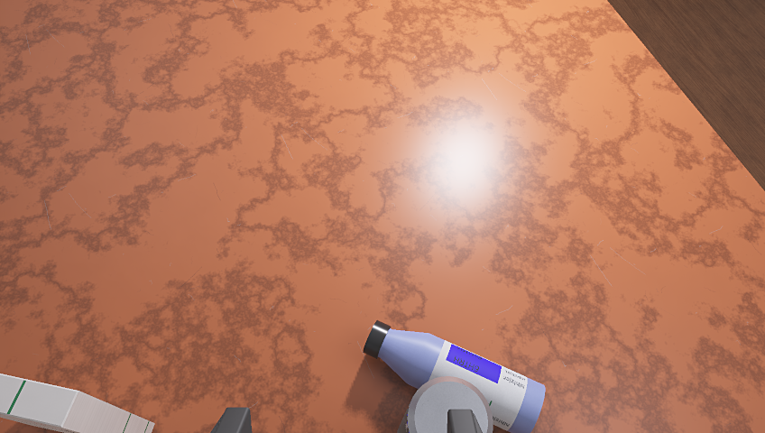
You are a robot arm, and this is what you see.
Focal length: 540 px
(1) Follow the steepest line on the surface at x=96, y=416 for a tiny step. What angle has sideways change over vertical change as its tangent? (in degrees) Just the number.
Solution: 0
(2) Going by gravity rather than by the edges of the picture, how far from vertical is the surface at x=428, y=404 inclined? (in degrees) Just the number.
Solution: 90
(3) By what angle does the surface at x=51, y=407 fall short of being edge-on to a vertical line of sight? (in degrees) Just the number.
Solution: 90
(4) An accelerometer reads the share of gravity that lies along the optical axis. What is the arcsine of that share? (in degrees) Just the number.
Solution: 61
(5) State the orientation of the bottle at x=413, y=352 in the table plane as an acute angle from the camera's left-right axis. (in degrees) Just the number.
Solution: 24
